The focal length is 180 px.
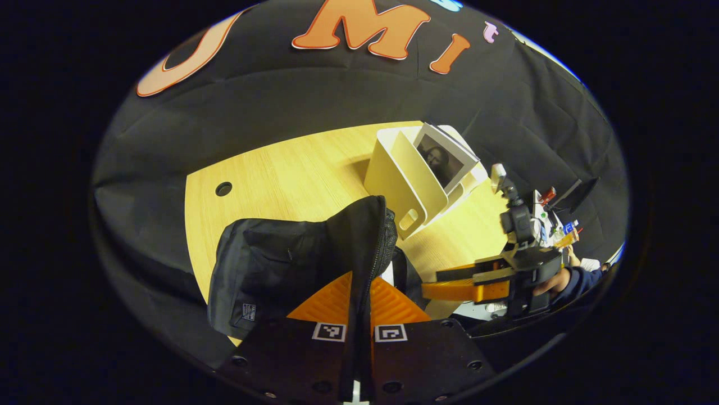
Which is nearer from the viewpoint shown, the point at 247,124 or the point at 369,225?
the point at 369,225

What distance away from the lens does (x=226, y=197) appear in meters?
0.435

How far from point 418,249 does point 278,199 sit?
0.409m

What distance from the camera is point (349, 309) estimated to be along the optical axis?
0.287 ft

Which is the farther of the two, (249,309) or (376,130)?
(376,130)

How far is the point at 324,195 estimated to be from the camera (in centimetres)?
49.3

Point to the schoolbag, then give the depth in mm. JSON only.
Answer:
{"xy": [281, 265], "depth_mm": 318}

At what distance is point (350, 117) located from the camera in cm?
62.2

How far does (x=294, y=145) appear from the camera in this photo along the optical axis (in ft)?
1.937

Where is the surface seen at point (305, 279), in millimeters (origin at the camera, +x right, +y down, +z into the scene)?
(-98, 156, 305)

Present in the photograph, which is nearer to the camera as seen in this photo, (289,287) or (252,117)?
(289,287)

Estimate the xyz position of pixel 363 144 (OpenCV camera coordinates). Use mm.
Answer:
(24, -272, 651)

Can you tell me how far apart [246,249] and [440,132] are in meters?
0.524

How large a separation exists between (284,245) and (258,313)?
0.544ft

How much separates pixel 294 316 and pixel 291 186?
46.5 centimetres

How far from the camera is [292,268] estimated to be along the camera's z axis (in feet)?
1.039

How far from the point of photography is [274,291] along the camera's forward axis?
282 mm

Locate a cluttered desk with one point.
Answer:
(553, 216)

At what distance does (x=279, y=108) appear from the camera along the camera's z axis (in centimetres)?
42.8
